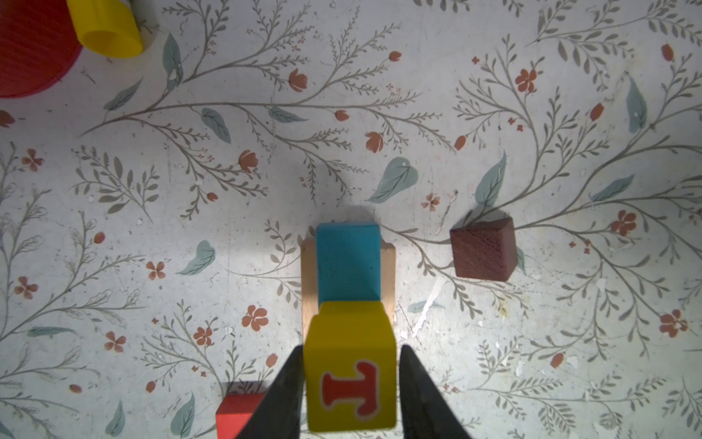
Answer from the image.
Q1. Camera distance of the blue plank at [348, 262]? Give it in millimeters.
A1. ~113 millimeters

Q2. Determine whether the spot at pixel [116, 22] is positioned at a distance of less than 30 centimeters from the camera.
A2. yes

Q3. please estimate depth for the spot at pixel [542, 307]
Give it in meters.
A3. ~0.163 meters

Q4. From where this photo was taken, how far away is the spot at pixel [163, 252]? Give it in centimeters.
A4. ~15.6 centimeters

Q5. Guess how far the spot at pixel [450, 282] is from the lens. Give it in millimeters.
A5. ~161 millimeters

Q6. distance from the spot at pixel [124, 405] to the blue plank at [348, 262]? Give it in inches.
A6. ~7.5 inches

